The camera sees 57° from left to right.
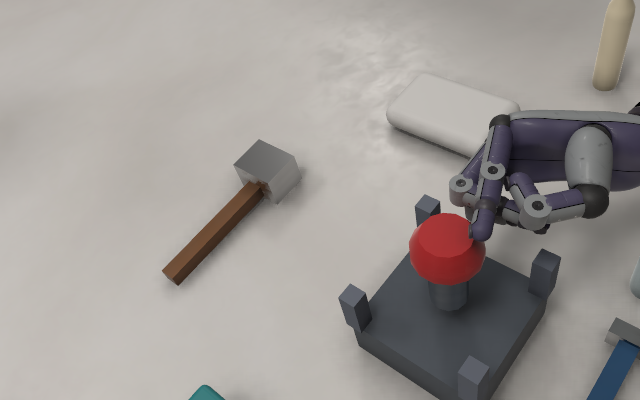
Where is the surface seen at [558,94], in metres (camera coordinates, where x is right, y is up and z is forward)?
(0.283, 0.125, 0.697)

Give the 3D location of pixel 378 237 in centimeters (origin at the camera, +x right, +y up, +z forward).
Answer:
(6.1, -3.9, 61.6)

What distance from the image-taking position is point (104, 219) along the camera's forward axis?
2.327 ft

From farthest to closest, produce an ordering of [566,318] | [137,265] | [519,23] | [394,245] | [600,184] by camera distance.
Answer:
[519,23] → [137,265] → [394,245] → [566,318] → [600,184]

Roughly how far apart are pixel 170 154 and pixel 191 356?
0.293m

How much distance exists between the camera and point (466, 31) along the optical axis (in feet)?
2.645

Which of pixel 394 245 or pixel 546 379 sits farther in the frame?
pixel 394 245

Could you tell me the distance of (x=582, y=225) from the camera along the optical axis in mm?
579

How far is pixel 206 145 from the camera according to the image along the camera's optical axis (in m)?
0.759

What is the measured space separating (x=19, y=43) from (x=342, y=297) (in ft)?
2.768

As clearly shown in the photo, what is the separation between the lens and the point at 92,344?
59.9 cm

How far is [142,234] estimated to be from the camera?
26.85 inches

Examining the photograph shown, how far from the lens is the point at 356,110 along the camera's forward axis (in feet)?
2.451

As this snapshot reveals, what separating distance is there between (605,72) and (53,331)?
66.8cm

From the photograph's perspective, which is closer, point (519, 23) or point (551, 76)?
point (551, 76)

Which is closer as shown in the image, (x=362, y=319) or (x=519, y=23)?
(x=362, y=319)

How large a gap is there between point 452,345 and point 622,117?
0.709 feet

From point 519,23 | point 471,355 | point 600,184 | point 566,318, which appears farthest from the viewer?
point 519,23

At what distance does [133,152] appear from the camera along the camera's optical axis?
0.778 metres

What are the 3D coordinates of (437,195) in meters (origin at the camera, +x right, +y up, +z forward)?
(0.127, 0.005, 0.636)

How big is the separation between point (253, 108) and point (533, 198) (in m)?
0.470

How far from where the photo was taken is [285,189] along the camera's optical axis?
0.671 m

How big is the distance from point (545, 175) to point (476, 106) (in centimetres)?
22.0
